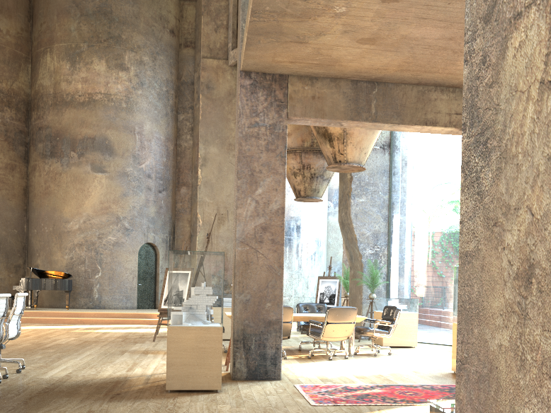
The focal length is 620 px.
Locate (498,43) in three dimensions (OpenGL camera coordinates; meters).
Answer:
(0.40, 0.29, -1.15)

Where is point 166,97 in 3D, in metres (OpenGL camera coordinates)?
(-3.80, 3.76, -22.72)

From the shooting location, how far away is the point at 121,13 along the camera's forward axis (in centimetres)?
2187

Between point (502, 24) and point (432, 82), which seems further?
point (432, 82)

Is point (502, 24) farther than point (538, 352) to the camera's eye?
Yes

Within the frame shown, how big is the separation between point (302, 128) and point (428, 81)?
28.5ft

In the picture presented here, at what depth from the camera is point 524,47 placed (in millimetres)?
1052

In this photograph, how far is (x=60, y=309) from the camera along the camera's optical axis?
19.7 meters

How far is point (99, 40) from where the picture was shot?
21570mm

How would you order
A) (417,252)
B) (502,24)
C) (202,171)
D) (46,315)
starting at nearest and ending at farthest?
(502,24) → (202,171) → (46,315) → (417,252)

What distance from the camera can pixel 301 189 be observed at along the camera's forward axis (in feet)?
56.8

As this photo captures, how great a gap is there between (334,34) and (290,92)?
54.7 inches

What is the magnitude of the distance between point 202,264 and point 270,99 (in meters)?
52.2

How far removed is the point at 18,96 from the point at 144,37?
15.6 ft

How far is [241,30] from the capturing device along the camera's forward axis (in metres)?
8.14

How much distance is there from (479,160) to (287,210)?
20.5 meters

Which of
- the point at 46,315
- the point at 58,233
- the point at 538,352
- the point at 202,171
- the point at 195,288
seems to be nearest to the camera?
the point at 538,352

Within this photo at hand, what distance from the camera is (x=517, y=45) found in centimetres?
108

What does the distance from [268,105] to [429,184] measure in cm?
3605

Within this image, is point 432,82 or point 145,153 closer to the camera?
point 432,82

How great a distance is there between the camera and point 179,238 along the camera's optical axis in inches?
904

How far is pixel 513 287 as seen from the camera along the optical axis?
3.33 ft

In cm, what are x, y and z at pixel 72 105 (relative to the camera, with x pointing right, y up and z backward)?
(-658, 324, -2130)
